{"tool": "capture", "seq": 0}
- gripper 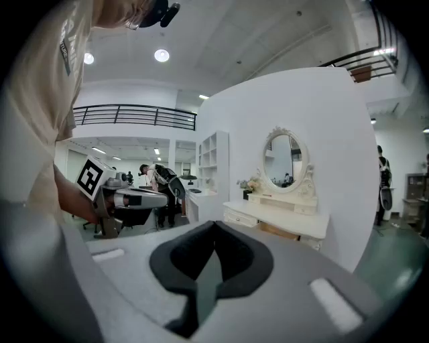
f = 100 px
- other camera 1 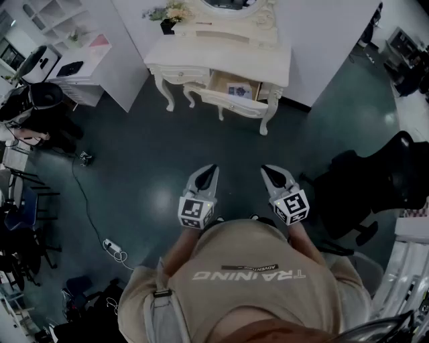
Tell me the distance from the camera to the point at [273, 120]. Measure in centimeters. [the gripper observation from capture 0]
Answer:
Close to 108.3 cm.
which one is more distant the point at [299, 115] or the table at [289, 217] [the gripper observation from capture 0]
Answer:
The point at [299, 115] lies farther out.
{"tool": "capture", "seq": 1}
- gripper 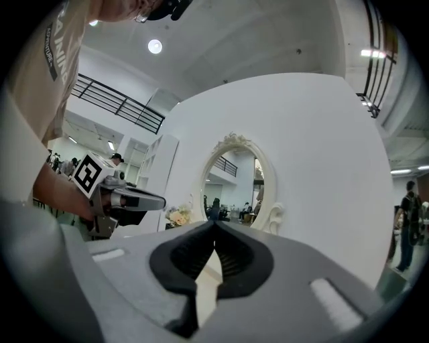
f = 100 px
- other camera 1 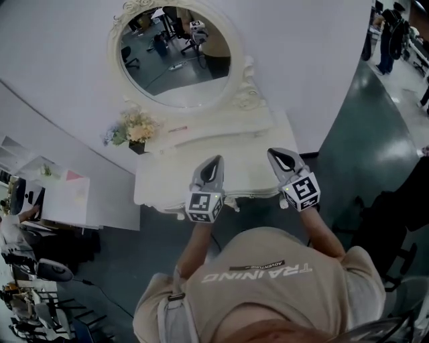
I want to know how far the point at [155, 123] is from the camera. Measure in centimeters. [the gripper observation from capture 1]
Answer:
Looks like 314.0 cm.
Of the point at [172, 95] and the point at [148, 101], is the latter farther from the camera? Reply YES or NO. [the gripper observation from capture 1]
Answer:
NO
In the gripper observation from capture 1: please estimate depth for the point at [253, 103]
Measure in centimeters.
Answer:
72.4 cm.
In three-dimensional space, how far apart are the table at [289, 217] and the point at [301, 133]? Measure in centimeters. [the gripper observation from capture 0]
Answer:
About 81.9 cm.
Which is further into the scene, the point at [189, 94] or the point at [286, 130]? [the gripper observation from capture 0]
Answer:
That would be the point at [189, 94].
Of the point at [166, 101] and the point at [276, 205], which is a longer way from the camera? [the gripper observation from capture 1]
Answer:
Probably the point at [166, 101].
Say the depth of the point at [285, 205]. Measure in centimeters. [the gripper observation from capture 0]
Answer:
Somewhere near 86.8 cm.
